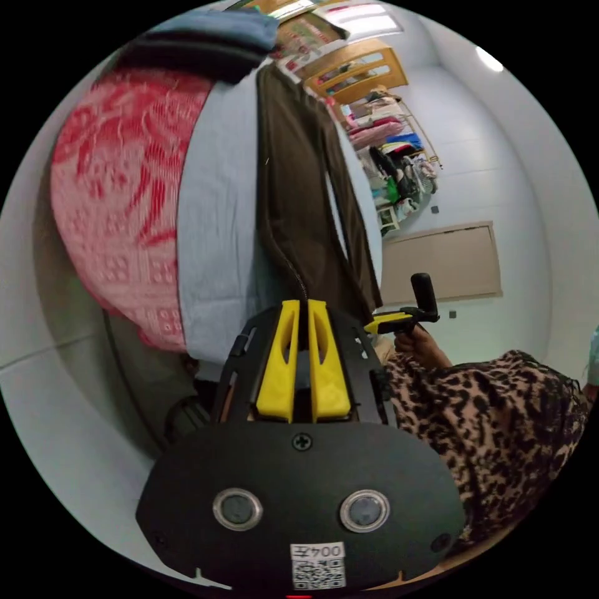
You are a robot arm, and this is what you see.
- Work out which of the pale blue sheet @ (x=218, y=205) and the spot @ (x=292, y=181) is closer to the camera.
- the pale blue sheet
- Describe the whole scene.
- A black gripper with yellow fingers reaches over a bed where a dark brown garment lies on a pale blue sheet, next to a red patterned cover. A person in leopard-print clothing is on the right, holding another device with a black handle. Behind them are pale walls, a door and a rack crowded with belongings.
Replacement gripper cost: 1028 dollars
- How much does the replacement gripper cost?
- The replacement gripper costs 1028 dollars.
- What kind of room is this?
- A bedroom
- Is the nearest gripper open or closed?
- Nearly closed
